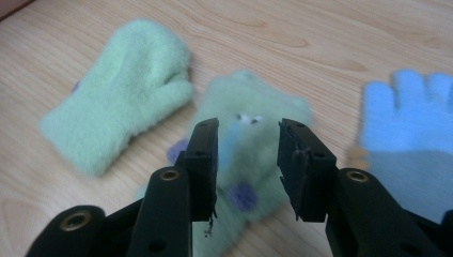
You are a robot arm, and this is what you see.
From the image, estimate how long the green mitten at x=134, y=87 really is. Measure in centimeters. 11.0
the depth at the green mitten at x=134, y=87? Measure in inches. 6.0
